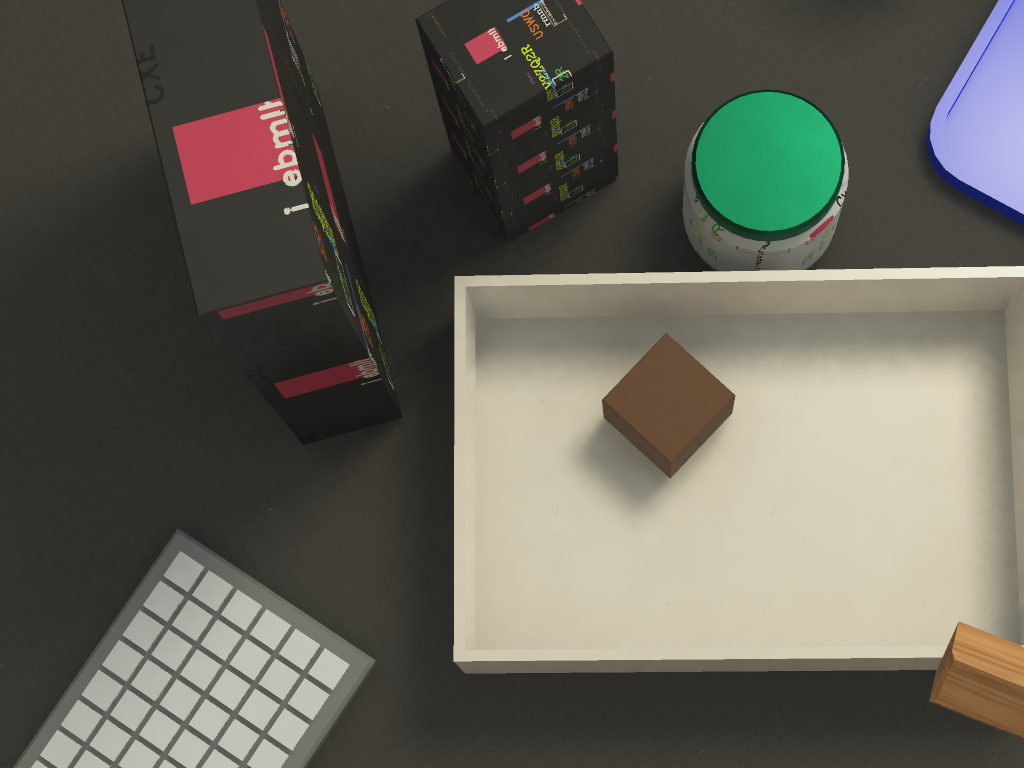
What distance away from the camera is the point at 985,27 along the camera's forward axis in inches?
49.37

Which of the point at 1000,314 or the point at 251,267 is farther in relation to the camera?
the point at 1000,314

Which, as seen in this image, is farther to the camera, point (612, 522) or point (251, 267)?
point (612, 522)

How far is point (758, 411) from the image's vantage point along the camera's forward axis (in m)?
1.231

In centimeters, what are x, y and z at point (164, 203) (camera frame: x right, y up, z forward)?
(-19.6, 10.2, 127.9)

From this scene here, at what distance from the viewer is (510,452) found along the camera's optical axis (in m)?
1.235

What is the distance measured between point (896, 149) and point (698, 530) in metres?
0.241

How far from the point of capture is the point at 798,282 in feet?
3.854

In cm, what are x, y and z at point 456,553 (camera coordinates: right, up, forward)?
(-2.8, -8.6, 115.2)

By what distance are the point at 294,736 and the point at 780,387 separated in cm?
32.1

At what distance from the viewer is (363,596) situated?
4.023 ft

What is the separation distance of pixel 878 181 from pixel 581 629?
298mm

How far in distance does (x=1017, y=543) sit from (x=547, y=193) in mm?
312

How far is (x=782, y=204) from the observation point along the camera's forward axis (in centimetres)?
116.0

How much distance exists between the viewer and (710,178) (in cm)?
116.5

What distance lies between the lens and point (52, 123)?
1.292 metres

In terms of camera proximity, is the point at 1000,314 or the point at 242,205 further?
the point at 1000,314
